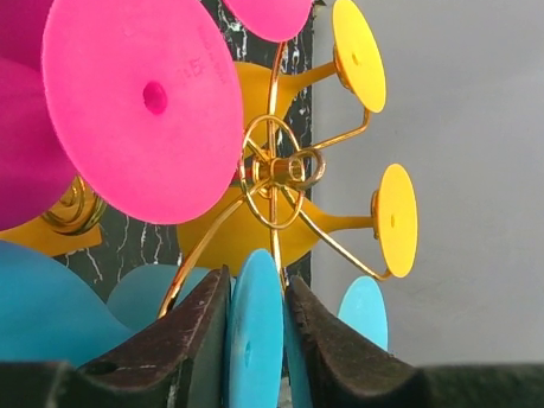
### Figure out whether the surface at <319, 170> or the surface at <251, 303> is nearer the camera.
the surface at <251, 303>

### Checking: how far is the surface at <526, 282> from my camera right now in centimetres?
about 70.4cm

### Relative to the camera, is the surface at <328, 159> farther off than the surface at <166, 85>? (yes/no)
yes

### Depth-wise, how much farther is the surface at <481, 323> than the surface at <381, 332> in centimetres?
about 45.8cm

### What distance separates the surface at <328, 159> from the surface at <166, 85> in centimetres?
about 81.5cm

